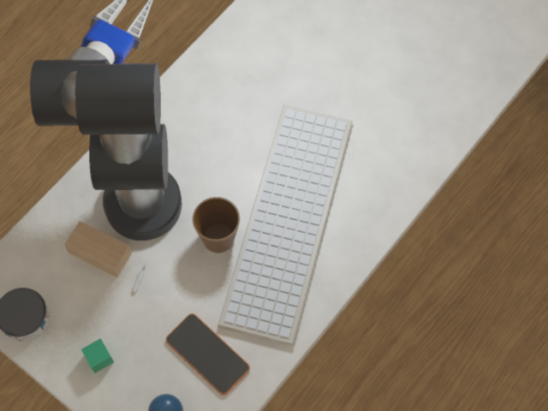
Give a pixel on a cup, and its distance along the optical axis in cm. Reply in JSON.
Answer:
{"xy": [217, 223], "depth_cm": 177.7}

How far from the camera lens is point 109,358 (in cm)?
165.2

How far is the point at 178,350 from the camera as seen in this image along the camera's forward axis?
1685 mm

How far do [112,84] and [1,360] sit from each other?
4.128 ft

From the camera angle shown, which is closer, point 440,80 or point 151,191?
point 151,191

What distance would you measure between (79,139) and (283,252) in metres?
1.152

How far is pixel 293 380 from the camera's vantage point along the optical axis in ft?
8.132

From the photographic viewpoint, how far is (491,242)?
2622 millimetres

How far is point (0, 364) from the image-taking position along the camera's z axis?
8.166 feet

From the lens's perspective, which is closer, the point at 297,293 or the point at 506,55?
the point at 297,293

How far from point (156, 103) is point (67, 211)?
397 millimetres

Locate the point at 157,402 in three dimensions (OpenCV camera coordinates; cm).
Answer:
(-18.3, 31.2, 160.5)

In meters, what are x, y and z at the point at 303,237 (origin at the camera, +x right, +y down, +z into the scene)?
(0.051, 0.055, 1.755)

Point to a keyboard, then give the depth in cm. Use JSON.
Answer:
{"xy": [286, 226], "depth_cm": 176.3}

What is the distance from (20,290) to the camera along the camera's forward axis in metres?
1.695

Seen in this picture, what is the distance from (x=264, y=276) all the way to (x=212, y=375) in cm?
19.0

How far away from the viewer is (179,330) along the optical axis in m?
1.698

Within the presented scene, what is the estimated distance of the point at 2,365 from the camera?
248.8cm

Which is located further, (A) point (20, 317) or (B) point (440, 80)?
(B) point (440, 80)
